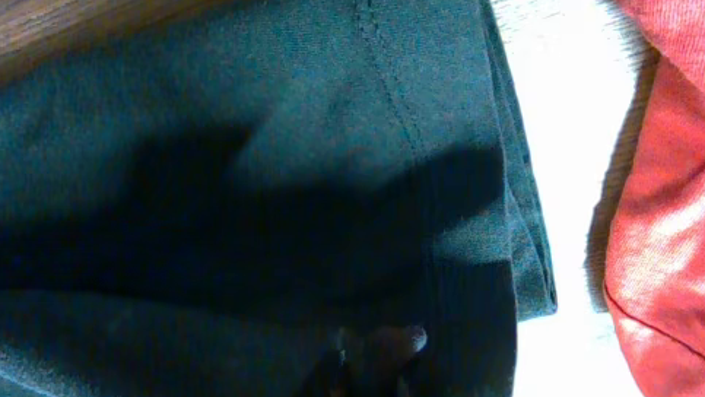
Checking: how far is the surface at (529,16) from my camera right now?
A: 2.4 in
B: 10.5 in
C: 5.0 in
-> C
If I'm looking through this camera, how far away is the surface at (348,158)?
A: 26.4 in
B: 9.6 in
C: 16.0 in
D: 5.8 in
-> D
Compute the norm of the vector from the surface at (529,16) to the surface at (12,75).
A: 5.9 in
B: 2.1 in
C: 3.5 in
-> A
